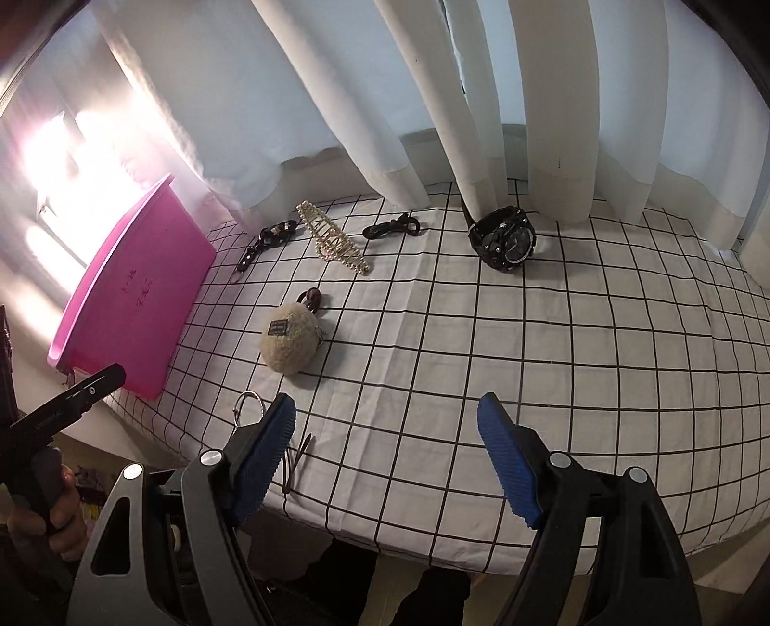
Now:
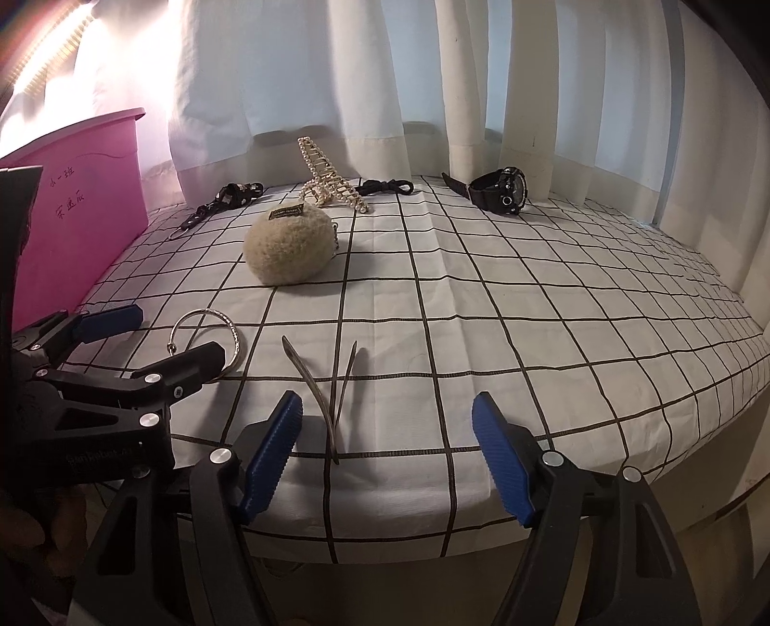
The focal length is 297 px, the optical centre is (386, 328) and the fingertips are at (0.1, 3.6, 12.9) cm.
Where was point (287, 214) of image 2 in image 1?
[277, 331]
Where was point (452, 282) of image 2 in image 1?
[383, 392]
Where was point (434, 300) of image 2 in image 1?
[364, 406]
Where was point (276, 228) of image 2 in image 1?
[271, 345]
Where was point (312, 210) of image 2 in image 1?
[294, 324]
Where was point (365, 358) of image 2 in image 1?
[314, 443]
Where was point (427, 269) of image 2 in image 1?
[374, 372]
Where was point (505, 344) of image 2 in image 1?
[390, 456]
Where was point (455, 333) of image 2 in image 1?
[363, 439]
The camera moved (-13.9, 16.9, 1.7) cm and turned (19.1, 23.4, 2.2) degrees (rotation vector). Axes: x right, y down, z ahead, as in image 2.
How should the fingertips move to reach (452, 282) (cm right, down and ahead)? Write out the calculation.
Match in image 1: (383, 392)
Lens distortion: small
With the camera's turn undone = (383, 392) rotated by (-19.1, -23.4, -2.2) degrees = (247, 526)
Disparity in y = 526 - 282 = 244 px
Pixels from centre = 526 - 328 = 198 px
Depth = (focal length * move down - pixels from centre * move ahead) / disparity = (297 * 16.9 - 198 * 1.7) / 244 = (5019.3 - 336.6) / 244 = 4682.7 / 244 = 19.2 cm
Right of the camera = (x - centre x) * depth / focal length = (452 - 386) * 19.2 / 297 = 4.3 cm
Down from the camera = (y - centre y) * depth / focal length = (282 - 328) * 19.2 / 297 = -3.0 cm
From the fingertips = (right, down, depth) - fingertips = (4.3, -3.0, 19.2) - (0.1, 3.6, 12.9) = (4.2, -6.6, 6.3) cm
Between the fingers? no
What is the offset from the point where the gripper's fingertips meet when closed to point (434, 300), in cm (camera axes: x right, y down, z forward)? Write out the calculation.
Match in image 1: (364, 406)
Lens distortion: small
With the camera's turn undone = (364, 406) rotated by (-19.1, -23.4, -2.2) degrees = (219, 553)
Disparity in y = 553 - 300 = 253 px
Pixels from centre = 553 - 328 = 225 px
Depth = (focal length * move down - pixels from centre * move ahead) / disparity = (297 * 16.9 - 225 * 1.7) / 253 = (5019.3 - 382.5) / 253 = 4636.8 / 253 = 18.3 cm
Right of the camera = (x - centre x) * depth / focal length = (434 - 386) * 18.3 / 297 = 3.0 cm
Down from the camera = (y - centre y) * depth / focal length = (300 - 328) * 18.3 / 297 = -1.7 cm
From the fingertips = (right, down, depth) - fingertips = (3.0, -1.7, 18.3) - (0.1, 3.6, 12.9) = (2.9, -5.3, 5.4) cm
Between the fingers? no
